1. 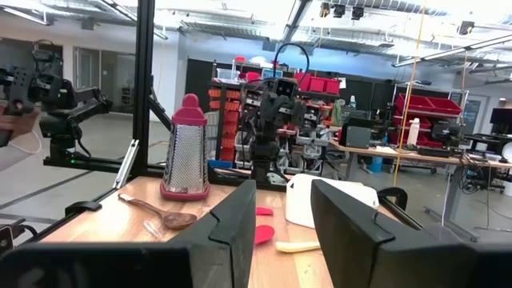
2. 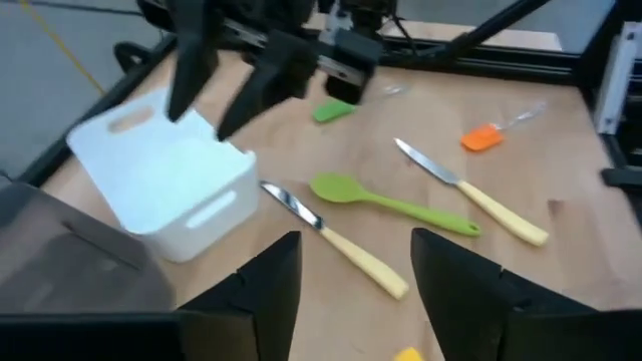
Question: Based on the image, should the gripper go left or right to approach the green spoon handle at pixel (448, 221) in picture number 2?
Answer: right

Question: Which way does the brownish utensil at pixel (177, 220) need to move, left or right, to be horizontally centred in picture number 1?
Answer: right

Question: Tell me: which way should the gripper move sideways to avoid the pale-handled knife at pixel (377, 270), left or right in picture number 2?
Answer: left

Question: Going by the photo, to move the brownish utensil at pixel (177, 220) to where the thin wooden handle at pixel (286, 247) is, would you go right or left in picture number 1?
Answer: right

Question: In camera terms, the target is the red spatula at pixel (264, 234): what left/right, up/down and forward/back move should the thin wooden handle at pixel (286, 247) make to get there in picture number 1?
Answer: 3.9 cm left; 0.8 cm up; 4.5 cm forward

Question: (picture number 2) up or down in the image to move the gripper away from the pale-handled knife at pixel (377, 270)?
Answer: up

